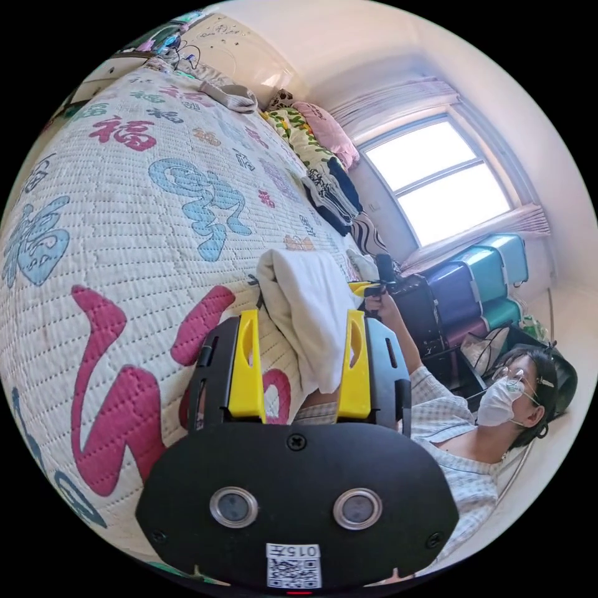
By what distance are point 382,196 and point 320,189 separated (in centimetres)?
133.6

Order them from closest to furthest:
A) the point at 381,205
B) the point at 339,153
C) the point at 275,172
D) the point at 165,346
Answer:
1. the point at 165,346
2. the point at 275,172
3. the point at 339,153
4. the point at 381,205

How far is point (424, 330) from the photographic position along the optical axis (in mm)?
1046

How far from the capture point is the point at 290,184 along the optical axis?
488 mm

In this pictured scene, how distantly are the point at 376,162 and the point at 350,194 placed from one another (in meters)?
1.638

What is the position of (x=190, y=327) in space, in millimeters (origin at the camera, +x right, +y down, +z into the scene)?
(-80, 17, 110)

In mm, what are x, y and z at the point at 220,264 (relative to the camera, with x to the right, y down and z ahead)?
(-86, -42, 170)

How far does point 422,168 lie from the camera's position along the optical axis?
4.378 ft

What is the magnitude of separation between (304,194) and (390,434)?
0.703 meters

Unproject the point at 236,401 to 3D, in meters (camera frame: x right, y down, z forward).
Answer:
(-0.027, 0.041, 0.064)

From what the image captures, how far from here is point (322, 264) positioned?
26.8cm

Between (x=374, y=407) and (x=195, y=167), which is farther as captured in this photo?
(x=195, y=167)

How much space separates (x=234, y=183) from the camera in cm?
24.7

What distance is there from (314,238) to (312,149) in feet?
3.999

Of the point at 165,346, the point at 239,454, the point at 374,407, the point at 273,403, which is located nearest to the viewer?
the point at 239,454

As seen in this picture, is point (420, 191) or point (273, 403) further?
point (420, 191)

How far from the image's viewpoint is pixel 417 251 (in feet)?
4.677

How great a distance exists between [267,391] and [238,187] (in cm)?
31.4

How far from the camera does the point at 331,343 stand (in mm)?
192

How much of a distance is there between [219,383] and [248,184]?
0.350 metres

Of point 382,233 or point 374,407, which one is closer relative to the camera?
point 374,407

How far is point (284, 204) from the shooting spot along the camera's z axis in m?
0.386

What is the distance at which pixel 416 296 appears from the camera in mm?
1035
